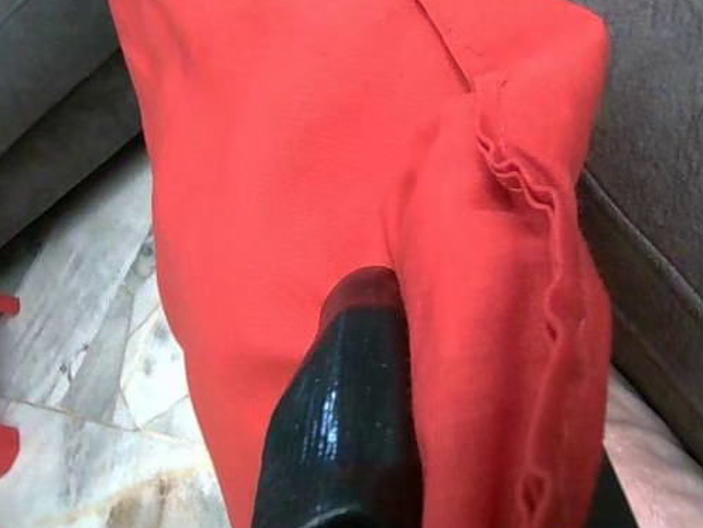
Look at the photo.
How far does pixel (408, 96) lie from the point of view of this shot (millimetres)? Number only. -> 113
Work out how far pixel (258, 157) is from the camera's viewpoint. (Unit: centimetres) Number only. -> 12.9
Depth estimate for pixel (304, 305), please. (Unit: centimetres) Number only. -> 11.7
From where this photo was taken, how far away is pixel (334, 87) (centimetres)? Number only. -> 12.0
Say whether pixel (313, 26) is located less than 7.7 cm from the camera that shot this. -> no
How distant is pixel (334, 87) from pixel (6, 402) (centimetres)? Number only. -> 102.1
